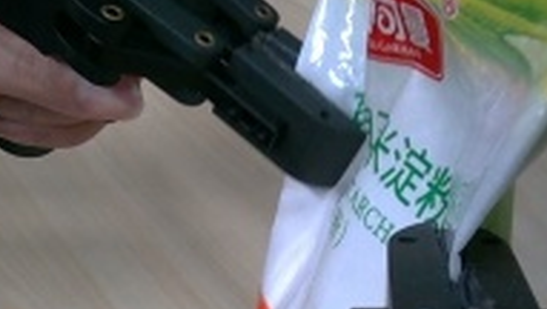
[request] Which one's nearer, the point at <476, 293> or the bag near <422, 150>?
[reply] point at <476, 293>
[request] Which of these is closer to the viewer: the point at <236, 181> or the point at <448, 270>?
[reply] point at <448, 270>
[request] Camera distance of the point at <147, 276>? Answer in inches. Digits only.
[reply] 11.0
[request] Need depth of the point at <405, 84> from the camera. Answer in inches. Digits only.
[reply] 4.6
